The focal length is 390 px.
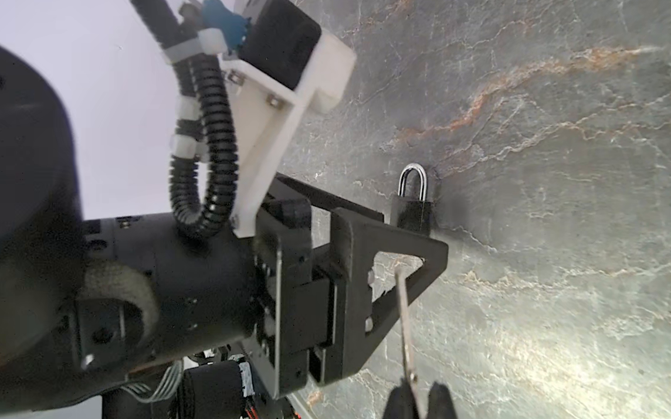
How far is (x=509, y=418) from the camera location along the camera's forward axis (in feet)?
0.670

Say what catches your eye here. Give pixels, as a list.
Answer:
- held key (406, 327)

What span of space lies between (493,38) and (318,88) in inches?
4.76

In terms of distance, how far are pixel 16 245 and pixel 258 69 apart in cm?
9.3

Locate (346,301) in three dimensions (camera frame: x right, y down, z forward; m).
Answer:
(0.006, 0.035, 0.165)

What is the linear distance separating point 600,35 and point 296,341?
0.620 feet

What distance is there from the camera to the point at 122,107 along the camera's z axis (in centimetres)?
65.3

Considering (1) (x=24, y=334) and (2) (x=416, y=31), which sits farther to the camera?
(2) (x=416, y=31)

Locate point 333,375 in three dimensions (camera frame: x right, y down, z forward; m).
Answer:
(0.001, 0.065, 0.173)

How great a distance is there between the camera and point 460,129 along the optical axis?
0.784 feet

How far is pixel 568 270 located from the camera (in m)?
0.178

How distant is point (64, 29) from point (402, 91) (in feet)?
1.743

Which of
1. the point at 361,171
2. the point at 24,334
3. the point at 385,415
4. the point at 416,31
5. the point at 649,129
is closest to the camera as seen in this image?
the point at 385,415

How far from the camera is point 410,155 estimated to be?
277 mm

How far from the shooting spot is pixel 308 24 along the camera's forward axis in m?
0.164

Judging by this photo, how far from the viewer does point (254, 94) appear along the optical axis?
0.164 metres

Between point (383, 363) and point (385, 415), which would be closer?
point (385, 415)

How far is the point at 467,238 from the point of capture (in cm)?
23.2
